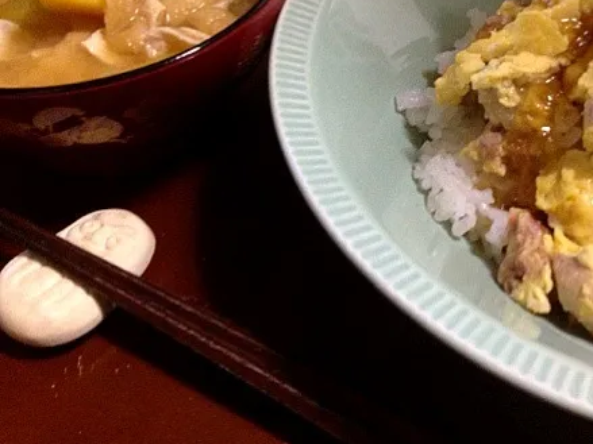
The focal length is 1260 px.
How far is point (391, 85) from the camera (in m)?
0.44
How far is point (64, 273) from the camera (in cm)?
38.2
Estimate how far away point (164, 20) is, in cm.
43.6
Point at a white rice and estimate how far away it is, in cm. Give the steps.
Location: (450, 163)
Endpoints: (436, 58), (493, 258)
Apparent size = √((493 − 436)² + (258 − 58)²) = 208 px
True size ≈ 7.0 cm
Depth = focal length × true size / apparent size = 1260 × 7.0 / 208 = 42.4 cm
